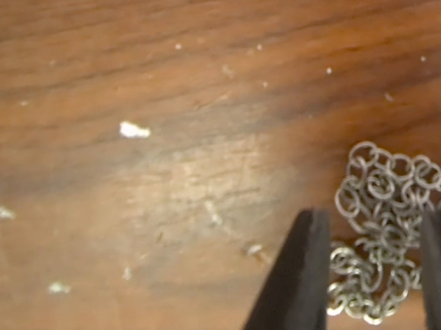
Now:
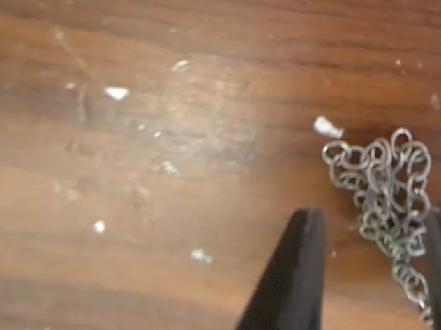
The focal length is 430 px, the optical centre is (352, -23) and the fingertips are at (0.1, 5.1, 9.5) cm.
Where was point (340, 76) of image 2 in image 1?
[129, 77]
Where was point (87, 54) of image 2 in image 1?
out of view
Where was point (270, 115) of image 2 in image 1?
[77, 135]
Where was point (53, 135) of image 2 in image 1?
out of view
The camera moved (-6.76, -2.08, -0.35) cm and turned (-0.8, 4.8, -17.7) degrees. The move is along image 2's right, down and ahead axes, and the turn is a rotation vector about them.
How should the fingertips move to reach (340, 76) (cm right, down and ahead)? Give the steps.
Match in image 1: (129, 77)
Lens distortion: small
Corrected for the turn = (129, 77) rotated by (0.8, -4.8, 17.7) degrees = (62, -6)
Disparity in x = 62 - 340 = -278 px
Pixels from centre = 62 - 352 = -290 px
Depth = (focal length * move right - pixels from centre * move ahead) / disparity = (430 * (-6.76) - (-290) * (-0.35)) / (-278) = (-2906.8 - 101.5) / (-278) = -3008.3 / (-278) = 10.8 cm
Right of the camera: about -0.3 cm
Down from the camera: about 2.3 cm
Offset = (right, down, depth) - fingertips = (-0.3, 2.3, 10.8) - (0.1, 5.1, 9.5) = (-0.4, -2.8, 1.3) cm
Is that point where the fingertips would close? no
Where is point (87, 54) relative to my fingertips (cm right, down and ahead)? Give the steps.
Match in image 1: out of view, so can't triangulate
Estimated depth: about 10.4 cm
Right of the camera: about -6.5 cm
Down from the camera: about 1.7 cm
Offset = (right, down, depth) - fingertips = (-6.5, 1.7, 10.4) - (0.1, 5.1, 9.5) = (-6.6, -3.4, 0.9) cm
Is that point where the fingertips would close? no
